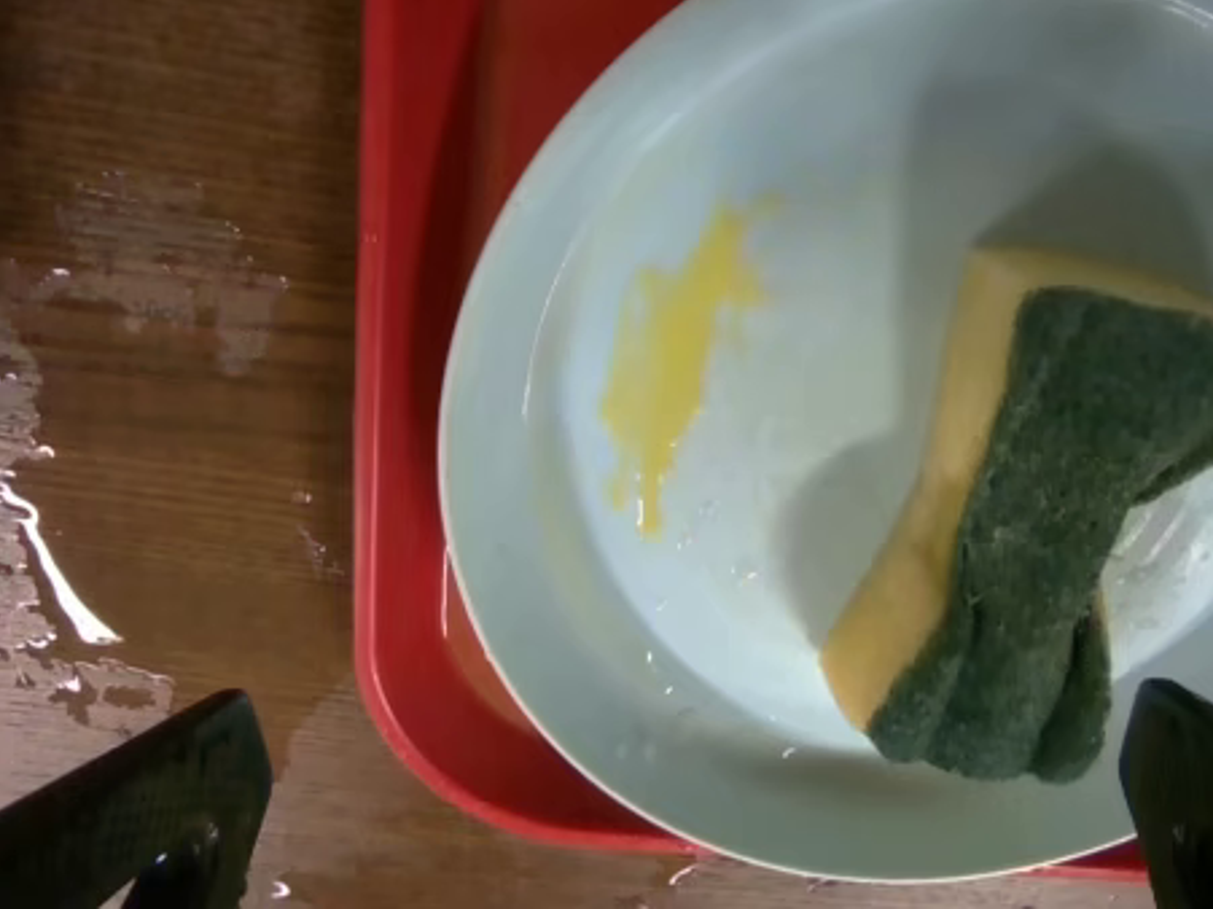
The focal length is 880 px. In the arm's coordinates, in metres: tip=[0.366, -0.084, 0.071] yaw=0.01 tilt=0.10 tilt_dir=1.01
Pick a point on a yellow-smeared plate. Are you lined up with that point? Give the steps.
Yellow-smeared plate: at (727, 560)
Going straight down, the gripper lands at: (674, 452)
Offset right in the picture ~ 0.011 m
Offset up in the picture ~ -0.024 m
Picture right, in the arm's axes = (cos(yaw), sin(yaw)) = (cos(0.01), sin(0.01)) = (1.000, 0.010)
Picture up, in the arm's axes = (-sin(yaw), cos(yaw)) = (-0.010, 1.000)
Move = offset right * picture right + offset up * picture up = 0.011 * (1.000, 0.010) + (-0.024) * (-0.010, 1.000) = (0.011, -0.024) m
New position = tip + move = (0.366, -0.084) + (0.011, -0.024) = (0.377, -0.108) m
Distance to move = sqrt(0.011**2 + (-0.024)**2) = 0.026 m
Lined up (within 0.02 m)? 0.026 >= 0.02, so no
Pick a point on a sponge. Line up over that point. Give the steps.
Sponge: at (1050, 533)
Going straight down, the gripper lands at: (674, 452)
Offset right in the picture ~ 0.062 m
Offset up in the picture ~ -0.003 m
Picture right, in the arm's axes = (cos(yaw), sin(yaw)) = (cos(0.01), sin(0.01)) = (1.000, 0.010)
Picture up, in the arm's axes = (-sin(yaw), cos(yaw)) = (-0.010, 1.000)
Move = offset right * picture right + offset up * picture up = 0.062 * (1.000, 0.010) + (-0.003) * (-0.010, 1.000) = (0.062, -0.002) m
New position = tip + move = (0.366, -0.084) + (0.062, -0.002) = (0.428, -0.086) m
Distance to move = sqrt(0.062**2 + (-0.002)**2) = 0.062 m
Lined up before moving (within 0.02 m)? 0.062 >= 0.02, so no
